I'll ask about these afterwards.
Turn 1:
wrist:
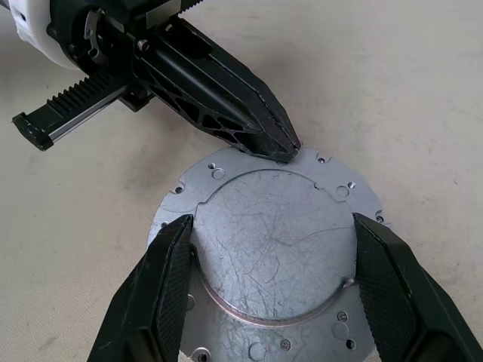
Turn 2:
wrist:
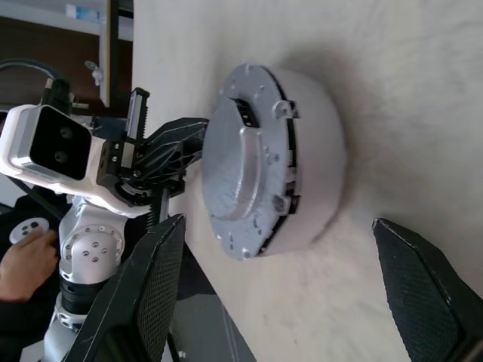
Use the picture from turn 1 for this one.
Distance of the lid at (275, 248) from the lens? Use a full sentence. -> From the look of it, the lid at (275, 248) is 9.8 cm from the camera.
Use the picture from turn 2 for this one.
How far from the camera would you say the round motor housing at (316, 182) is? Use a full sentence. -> The distance from the camera to the round motor housing at (316, 182) is 10.2 cm.
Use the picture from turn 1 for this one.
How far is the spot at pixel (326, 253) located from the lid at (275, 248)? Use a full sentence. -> The distance separating the spot at pixel (326, 253) and the lid at (275, 248) is roughly 1.7 cm.
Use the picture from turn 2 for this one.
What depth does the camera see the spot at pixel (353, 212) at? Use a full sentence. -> The distance from the camera to the spot at pixel (353, 212) is 10.9 cm.
